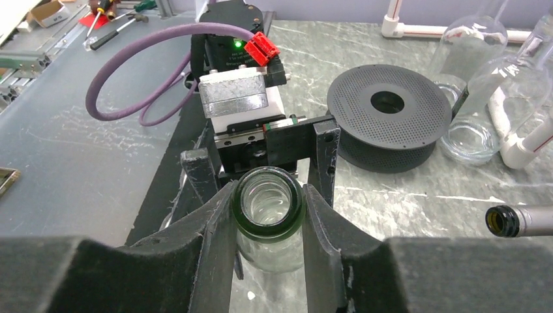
Measure the spot at pixel <343, 107> to the spot at pixel <176, 57>, straight line. Answer in centimeters.

43.9 centimetres

how far away is the spot at pixel <383, 202> from the camera in this shot
Answer in centimeters.

43.2 centimetres

how far away is the spot at pixel <477, 25> from the camera in this shot
Answer in centimeters.

42.8 centimetres

please estimate depth for the spot at pixel <176, 57>
Answer in centimeters.

67.2 centimetres

Distance from the spot at pixel <477, 25> to the spot at pixel <373, 174> (centimeters)?

27.7 centimetres

